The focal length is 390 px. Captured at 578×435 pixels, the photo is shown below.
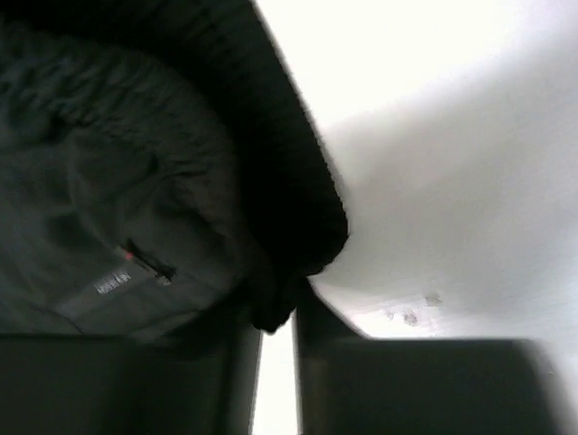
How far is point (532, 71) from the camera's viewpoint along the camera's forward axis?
0.265 feet

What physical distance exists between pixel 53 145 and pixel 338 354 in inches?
5.73

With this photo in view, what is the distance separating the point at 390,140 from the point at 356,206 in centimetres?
2.5

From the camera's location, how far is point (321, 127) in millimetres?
105

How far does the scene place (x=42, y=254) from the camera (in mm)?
187

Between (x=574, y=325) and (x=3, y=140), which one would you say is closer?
(x=574, y=325)

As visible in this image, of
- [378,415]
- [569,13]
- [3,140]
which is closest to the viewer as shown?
[378,415]

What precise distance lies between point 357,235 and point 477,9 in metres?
0.07

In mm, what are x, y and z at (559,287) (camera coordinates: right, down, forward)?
(83, 21, 115)

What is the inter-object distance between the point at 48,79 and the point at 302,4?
0.290 feet

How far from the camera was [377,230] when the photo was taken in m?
0.12

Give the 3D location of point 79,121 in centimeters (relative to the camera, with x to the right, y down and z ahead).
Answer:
(-7.0, -3.2, 13.1)

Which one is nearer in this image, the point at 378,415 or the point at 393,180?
the point at 378,415

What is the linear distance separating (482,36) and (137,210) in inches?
4.95

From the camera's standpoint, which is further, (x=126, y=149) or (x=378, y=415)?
(x=126, y=149)

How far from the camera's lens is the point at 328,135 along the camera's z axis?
4.18 inches

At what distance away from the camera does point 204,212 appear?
0.457 ft

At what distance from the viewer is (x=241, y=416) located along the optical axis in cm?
7.2

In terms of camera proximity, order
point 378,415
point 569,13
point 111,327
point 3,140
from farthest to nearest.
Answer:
1. point 111,327
2. point 3,140
3. point 569,13
4. point 378,415

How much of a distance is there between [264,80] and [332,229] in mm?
51

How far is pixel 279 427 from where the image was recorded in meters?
0.27

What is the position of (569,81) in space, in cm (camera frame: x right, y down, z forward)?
(5.9, -2.8, 8.0)

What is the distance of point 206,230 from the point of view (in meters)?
0.14
